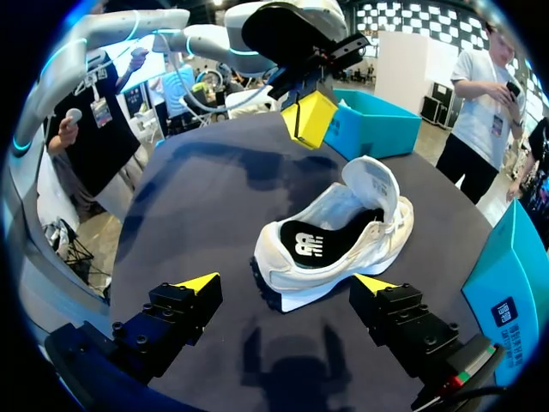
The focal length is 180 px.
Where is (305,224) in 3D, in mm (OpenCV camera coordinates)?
(24, 17, 223)

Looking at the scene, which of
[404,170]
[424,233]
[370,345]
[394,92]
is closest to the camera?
[370,345]

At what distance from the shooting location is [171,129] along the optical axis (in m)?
2.63

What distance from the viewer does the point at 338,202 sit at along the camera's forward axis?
0.24 m

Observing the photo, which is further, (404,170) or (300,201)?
(404,170)

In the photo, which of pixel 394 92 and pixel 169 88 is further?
pixel 394 92

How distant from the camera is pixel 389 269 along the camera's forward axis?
24.9 cm

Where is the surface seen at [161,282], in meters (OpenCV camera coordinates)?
(-0.216, 0.124, 0.240)

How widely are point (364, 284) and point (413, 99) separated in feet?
17.50

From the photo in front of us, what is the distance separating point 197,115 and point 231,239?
8.581ft

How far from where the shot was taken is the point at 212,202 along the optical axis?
0.37 meters

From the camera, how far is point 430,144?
2405 mm

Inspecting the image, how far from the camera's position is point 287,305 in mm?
209

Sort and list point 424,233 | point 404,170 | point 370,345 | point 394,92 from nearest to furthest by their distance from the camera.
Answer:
1. point 370,345
2. point 424,233
3. point 404,170
4. point 394,92

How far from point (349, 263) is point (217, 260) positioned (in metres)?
0.21

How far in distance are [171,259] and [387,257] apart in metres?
0.36

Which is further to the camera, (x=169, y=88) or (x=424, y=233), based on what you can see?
(x=169, y=88)

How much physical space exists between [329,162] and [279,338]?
41.5cm

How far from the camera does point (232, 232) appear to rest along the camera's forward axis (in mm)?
314

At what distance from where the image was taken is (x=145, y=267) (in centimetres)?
25.6

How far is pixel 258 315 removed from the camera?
21.5cm

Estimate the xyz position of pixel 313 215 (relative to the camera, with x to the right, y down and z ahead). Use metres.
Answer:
(0.035, 0.005, 0.230)

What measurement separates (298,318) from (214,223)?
0.23 m
